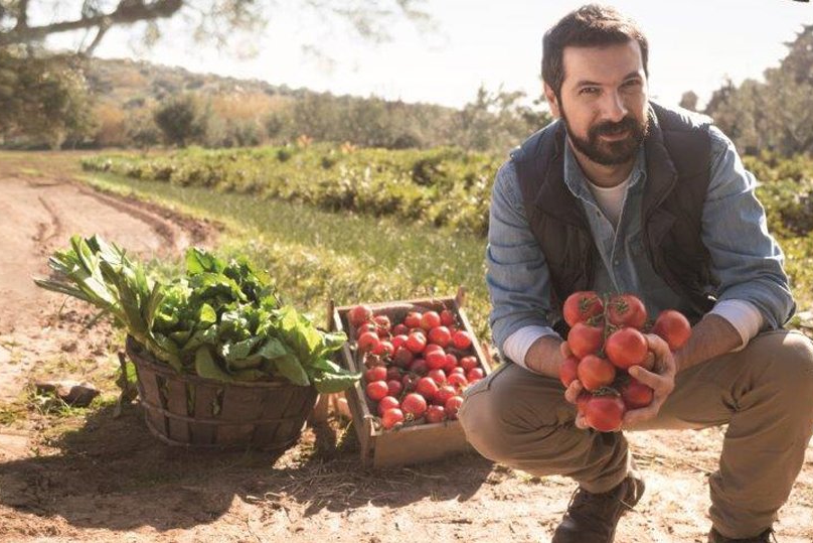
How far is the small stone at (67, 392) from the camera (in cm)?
405.5
